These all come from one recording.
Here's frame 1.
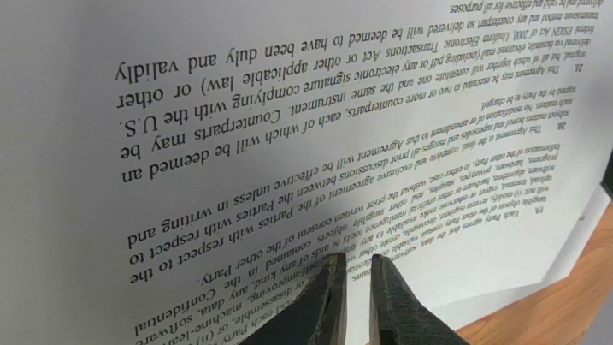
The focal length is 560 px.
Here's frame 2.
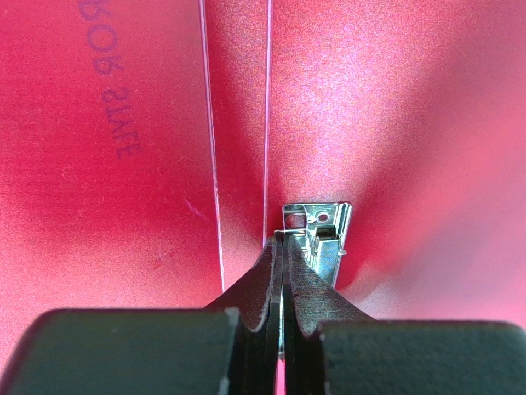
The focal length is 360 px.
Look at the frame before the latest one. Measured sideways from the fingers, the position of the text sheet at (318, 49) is 7 mm to the left.
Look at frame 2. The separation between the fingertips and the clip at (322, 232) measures 18 mm.
